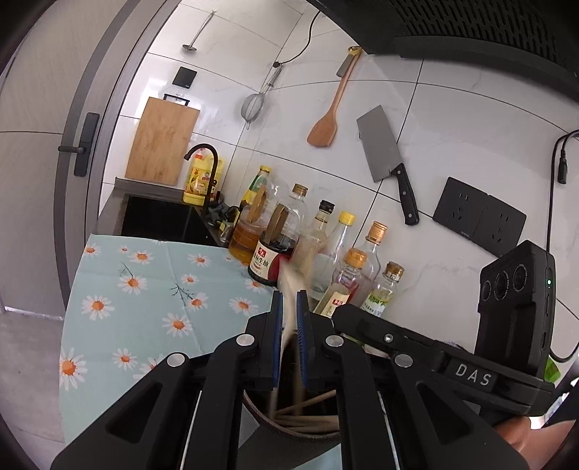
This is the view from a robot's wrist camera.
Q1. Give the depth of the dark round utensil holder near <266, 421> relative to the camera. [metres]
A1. 0.090 m

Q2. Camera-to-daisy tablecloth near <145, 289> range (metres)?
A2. 0.347 m

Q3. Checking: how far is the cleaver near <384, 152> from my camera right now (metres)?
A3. 0.419 m

